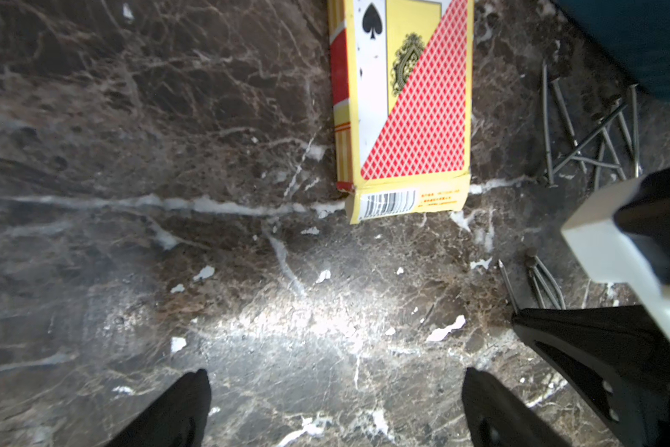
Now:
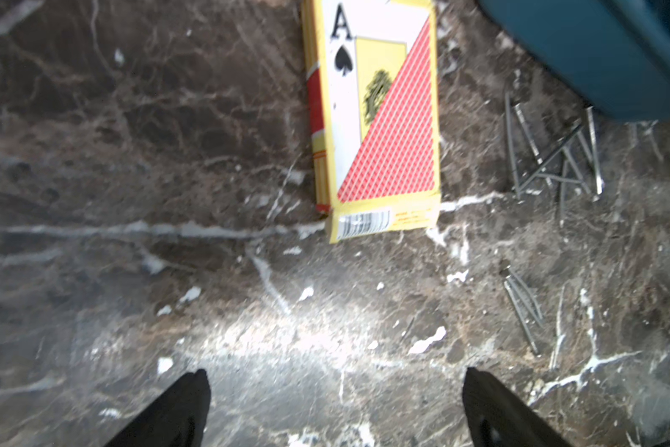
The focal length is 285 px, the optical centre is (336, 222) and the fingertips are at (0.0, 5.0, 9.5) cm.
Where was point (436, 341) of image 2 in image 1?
[455, 329]
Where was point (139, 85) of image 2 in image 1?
[149, 45]
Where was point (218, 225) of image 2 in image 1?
[233, 201]
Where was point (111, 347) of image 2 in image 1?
[123, 324]
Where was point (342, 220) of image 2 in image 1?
[365, 199]
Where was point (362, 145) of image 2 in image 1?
[388, 117]
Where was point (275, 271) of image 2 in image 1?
[291, 252]
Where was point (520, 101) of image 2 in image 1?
[559, 76]
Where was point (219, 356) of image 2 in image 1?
[233, 337]
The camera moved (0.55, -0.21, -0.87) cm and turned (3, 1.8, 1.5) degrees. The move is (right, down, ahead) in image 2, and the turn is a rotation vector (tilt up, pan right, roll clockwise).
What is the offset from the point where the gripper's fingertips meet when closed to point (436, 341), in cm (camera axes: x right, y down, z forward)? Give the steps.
In image 1: (455, 329)
Lens distortion: small
With the camera's turn undone = (455, 329) rotated by (-3, -1.8, -1.5) degrees = (450, 342)
Parallax in x = 450 - 436 = 14 px
Pixels from centre = 450 - 336 = 114 px
Depth = (focal length · move right - pixels from centre · move ahead) / parallax = (285 · 0.55 - 114 · (-0.87)) / 14 = (156.75 - (-99.18)) / 14 = 255.93 / 14 = 18.3 cm
Right of the camera ≈ 6.4 cm
Down from the camera ≈ 7.1 cm
Offset = (right, down, depth) - fingertips = (6.4, 7.1, 18.3) - (0.0, 5.0, 9.5) = (6.4, 2.1, 8.8) cm
Between the fingers? no
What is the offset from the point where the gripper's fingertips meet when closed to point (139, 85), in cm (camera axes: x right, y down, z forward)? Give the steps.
In image 1: (149, 45)
Lens distortion: small
With the camera's turn undone = (149, 45) rotated by (-3, -1.8, -1.5) degrees = (137, 67)
Parallax in y = 67 - 85 = -18 px
Pixels from centre = 67 - 222 = -155 px
Depth = (focal length · move down - pixels from centre · move ahead) / parallax = (285 · (-0.21) - (-155) · (-0.87)) / (-18) = (-59.85 - 134.85) / (-18) = -194.7 / (-18) = 10.8 cm
Right of the camera ≈ -7.5 cm
Down from the camera ≈ -4.9 cm
Offset = (right, down, depth) - fingertips = (-7.5, -4.9, 10.8) - (0.0, 5.0, 9.5) = (-7.5, -9.9, 1.3) cm
Between the fingers? no
